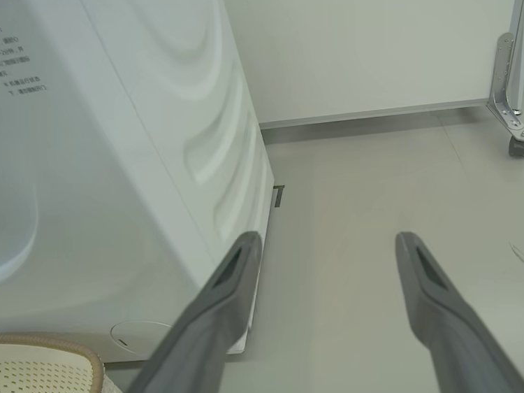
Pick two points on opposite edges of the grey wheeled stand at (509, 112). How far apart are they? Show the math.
Actual size ≈ 25.6 cm
Endpoints: (496, 45), (518, 156)
Apparent size = sqrt((518 - 496)^2 + (156 - 45)^2) = 113 px
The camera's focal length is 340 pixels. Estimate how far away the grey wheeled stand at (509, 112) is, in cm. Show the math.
Distance from the camera = focal length * actual size / apparent size = 340 * 25.6 / 113 = 77.0 cm
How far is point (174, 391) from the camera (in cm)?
6.2
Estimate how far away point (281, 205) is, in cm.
76.5
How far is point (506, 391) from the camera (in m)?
0.06
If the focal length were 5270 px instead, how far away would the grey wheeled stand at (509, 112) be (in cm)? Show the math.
Distance from the camera = focal length * actual size / apparent size = 5270 * 25.6 / 113 = 1193.9 cm
